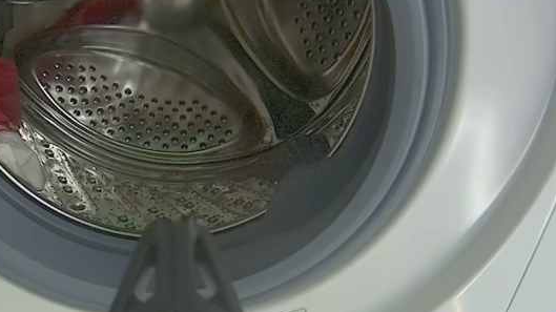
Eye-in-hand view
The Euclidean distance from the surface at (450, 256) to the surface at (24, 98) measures 0.584m.
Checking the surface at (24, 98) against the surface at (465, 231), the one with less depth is the surface at (465, 231).
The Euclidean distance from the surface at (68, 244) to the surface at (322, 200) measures 0.200m.
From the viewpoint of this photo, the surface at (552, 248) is 0.353m away.
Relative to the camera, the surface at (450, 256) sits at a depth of 0.362m.
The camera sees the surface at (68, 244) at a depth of 0.387m.
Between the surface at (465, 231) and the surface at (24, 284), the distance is 0.303m.
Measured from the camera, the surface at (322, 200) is 0.382m away.
